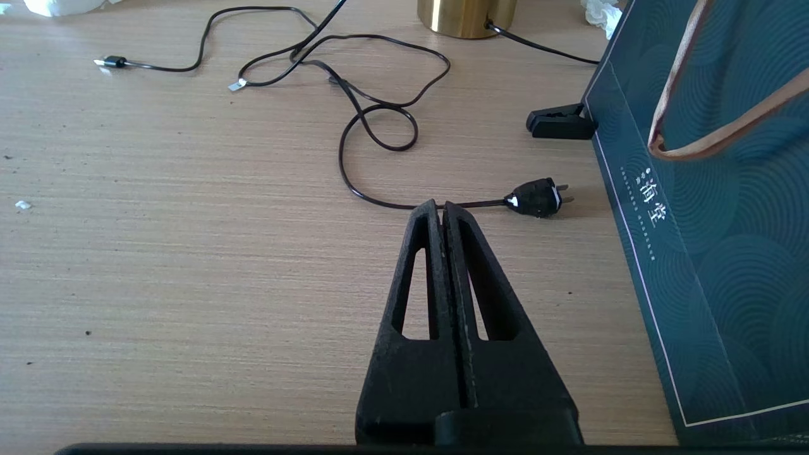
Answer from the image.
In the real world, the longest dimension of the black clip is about 0.071 metres.
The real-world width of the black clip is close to 0.034 metres.
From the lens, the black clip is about 0.420 metres away.
